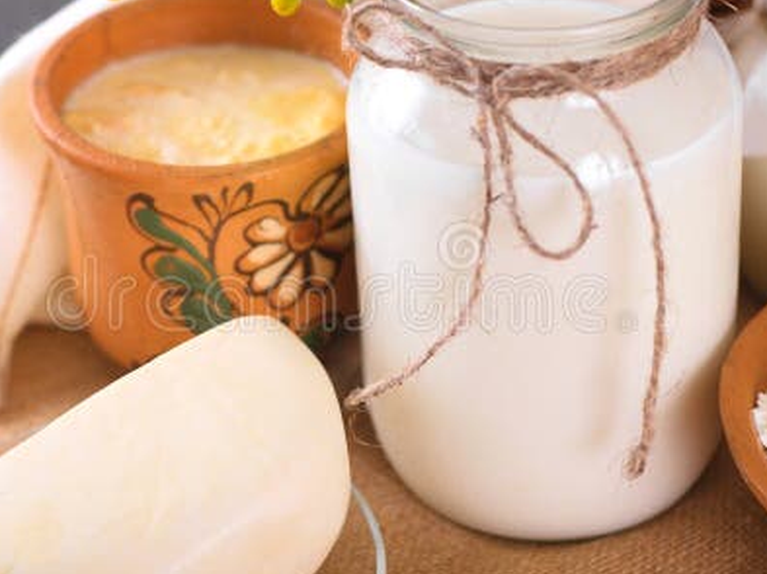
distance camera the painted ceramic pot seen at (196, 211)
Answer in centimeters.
65.8 cm
